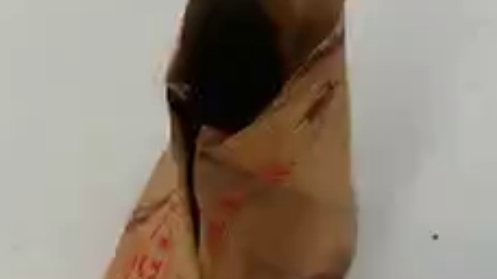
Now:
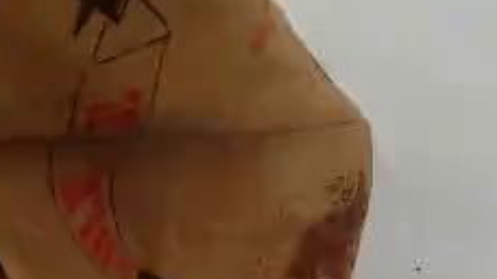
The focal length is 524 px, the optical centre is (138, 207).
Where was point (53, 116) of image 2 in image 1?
moved
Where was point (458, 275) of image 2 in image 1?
[475, 239]
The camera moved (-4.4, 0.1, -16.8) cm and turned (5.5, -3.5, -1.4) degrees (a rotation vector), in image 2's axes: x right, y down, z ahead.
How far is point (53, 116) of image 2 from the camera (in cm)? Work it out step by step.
In image 1: it moved, so can't triangulate
Estimated depth: about 14.5 cm
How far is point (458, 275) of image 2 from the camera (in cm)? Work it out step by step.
In image 1: (475, 239)
Lens distortion: small
Without the rotation = (475, 239) rotated by (-5.5, 3.5, 1.4) degrees = (525, 302)
Parallax in x = 525 - 458 = 67 px
Pixels from centre = 525 - 138 = 387 px
Depth = (focal length * move right - pixels from centre * move ahead) / parallax = (524 * (-4.4) - 387 * (-16.8)) / 67 = (-2305.6 - (-6501.6)) / 67 = 4196 / 67 = 62.6 cm
